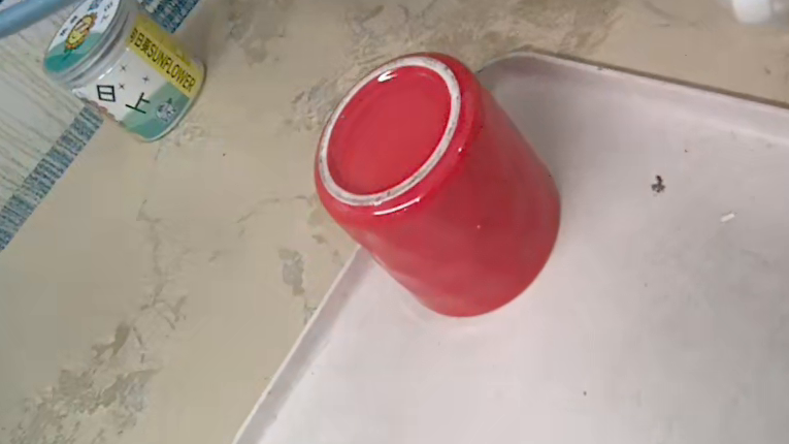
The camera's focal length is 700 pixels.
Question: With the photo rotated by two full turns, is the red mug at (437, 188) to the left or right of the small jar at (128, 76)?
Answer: right

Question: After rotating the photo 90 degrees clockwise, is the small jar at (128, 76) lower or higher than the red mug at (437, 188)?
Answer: higher

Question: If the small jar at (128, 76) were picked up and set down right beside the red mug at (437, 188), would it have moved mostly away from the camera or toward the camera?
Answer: toward the camera

